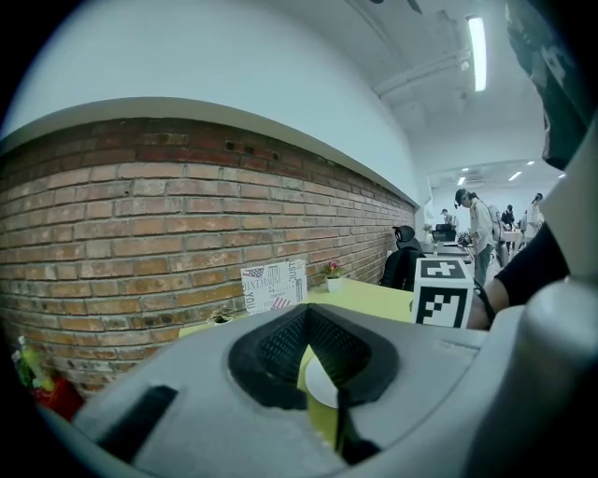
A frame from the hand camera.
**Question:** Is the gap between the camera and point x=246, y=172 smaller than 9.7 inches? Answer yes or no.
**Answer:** No

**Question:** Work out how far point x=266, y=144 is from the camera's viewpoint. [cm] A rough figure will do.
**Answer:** 53 centimetres

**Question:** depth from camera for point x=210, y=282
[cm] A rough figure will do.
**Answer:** 41 centimetres

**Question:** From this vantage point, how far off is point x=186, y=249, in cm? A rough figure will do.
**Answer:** 36 centimetres

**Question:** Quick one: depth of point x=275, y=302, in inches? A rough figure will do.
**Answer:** 20 inches

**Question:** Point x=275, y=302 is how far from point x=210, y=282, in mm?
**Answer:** 242 millimetres

